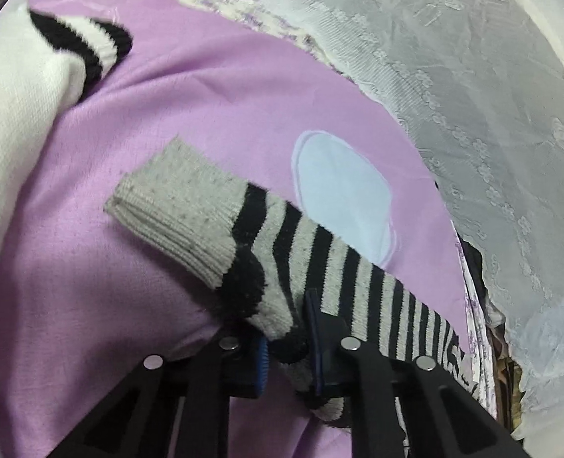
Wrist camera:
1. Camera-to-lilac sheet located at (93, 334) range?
65 millimeters.
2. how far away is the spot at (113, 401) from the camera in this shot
44 millimeters.
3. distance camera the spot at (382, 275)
175 millimeters.
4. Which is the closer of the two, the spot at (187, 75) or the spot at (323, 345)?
The spot at (323, 345).
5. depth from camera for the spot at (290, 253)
130 millimeters.
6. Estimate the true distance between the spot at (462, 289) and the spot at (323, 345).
467 millimeters.
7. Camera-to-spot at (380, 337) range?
147 millimeters.
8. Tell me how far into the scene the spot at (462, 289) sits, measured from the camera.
384 millimeters.
